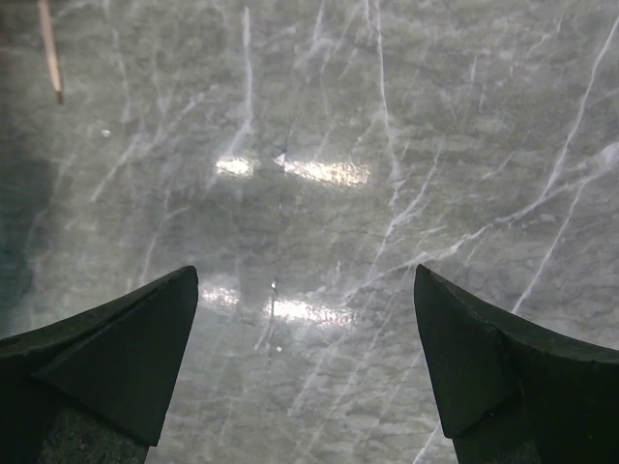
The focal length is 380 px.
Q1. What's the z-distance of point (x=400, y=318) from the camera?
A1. 29.6 cm

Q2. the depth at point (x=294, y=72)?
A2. 30.3 cm

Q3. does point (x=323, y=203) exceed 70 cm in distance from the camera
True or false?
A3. false

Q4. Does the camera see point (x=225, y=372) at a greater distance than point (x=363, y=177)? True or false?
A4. true

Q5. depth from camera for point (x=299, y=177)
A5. 30.9 cm

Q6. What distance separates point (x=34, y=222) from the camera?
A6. 38.6 cm

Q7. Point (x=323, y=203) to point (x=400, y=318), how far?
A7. 10.9 cm

